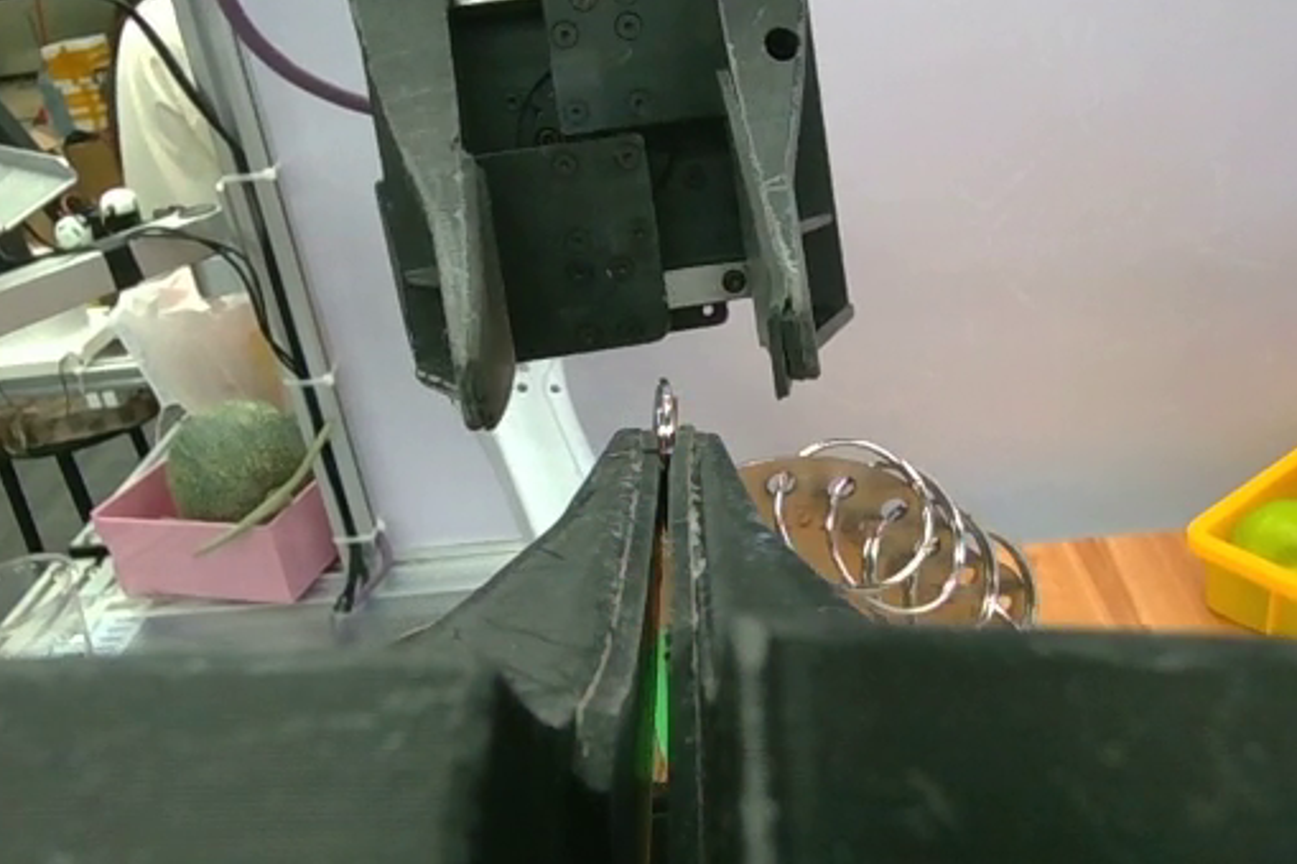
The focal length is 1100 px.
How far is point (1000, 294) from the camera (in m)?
0.79
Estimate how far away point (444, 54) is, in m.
0.23
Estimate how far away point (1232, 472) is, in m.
0.84
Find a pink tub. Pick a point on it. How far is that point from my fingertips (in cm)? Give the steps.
Where the fingertips would meet: pixel (620, 465), depth ~ 14.9 cm
Pink tub: pixel (266, 567), depth ~ 83.0 cm
Ahead = object depth - fingertip depth = 83.0 - 14.9 = 68.1 cm
Right of the fingertips ~ -29.7 cm
Down from the fingertips ~ 16.1 cm
Distance = sqrt(ahead**2 + right**2 + down**2) = sqrt(68.1**2 + (-29.7)**2 + 16.1**2) = 76.0 cm
